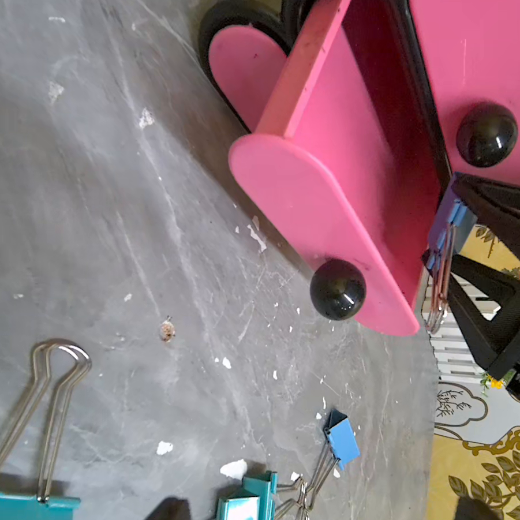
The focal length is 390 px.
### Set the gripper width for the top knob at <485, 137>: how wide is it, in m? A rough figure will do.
0.03 metres

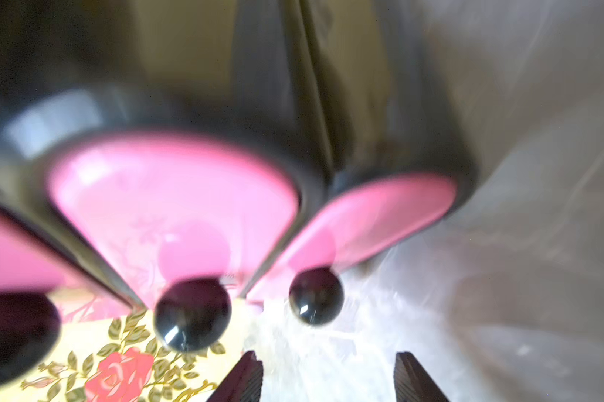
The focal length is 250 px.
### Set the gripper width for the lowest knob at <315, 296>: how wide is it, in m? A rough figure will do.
0.03 metres

